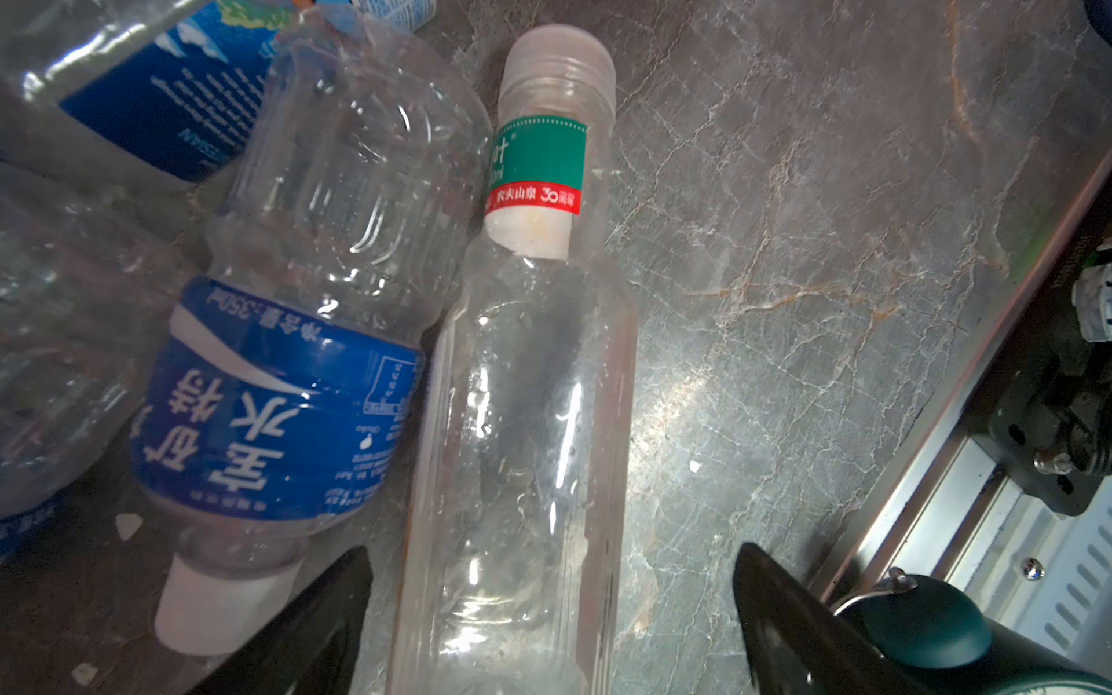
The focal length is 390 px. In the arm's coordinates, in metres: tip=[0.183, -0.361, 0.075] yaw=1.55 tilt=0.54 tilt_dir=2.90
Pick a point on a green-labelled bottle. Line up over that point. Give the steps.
Green-labelled bottle: pixel (516, 421)
Where the gripper would land: (545, 558)
Error right in the image ≈ -0.008 m
Error up in the image ≈ 0.032 m
Image right, in the arm's axes = (cos(yaw), sin(yaw)) = (cos(1.55), sin(1.55)) = (0.021, 1.000)
Image up, in the arm's axes = (-sin(yaw), cos(yaw)) = (-1.000, 0.021)
Move = error right × image right + error up × image up = -0.008 × (0.021, 1.000) + 0.032 × (-1.000, 0.021) = (-0.032, -0.007) m
Goal = tip + move = (0.183, -0.361) + (-0.032, -0.007) = (0.151, -0.368) m
Length of the move = √((-0.032)² + (-0.007)²) = 0.033 m
Lined up already (within 0.02 m)? 0.033 ≥ 0.02, so no
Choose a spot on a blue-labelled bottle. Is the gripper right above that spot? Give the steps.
Blue-labelled bottle: pixel (282, 421)
Where the gripper would land: (545, 558)
Error right in the image ≈ -0.062 m
Error up in the image ≈ 0.034 m
Image right, in the arm's axes = (cos(yaw), sin(yaw)) = (cos(1.55), sin(1.55)) = (0.021, 1.000)
Image up, in the arm's axes = (-sin(yaw), cos(yaw)) = (-1.000, 0.021)
Move = error right × image right + error up × image up = -0.062 × (0.021, 1.000) + 0.034 × (-1.000, 0.021) = (-0.035, -0.061) m
Goal = tip + move = (0.183, -0.361) + (-0.035, -0.061) = (0.148, -0.422) m
Length of the move = √((-0.035)² + (-0.061)²) = 0.070 m
Lined up (within 0.02 m)? 0.070 ≥ 0.02, so no
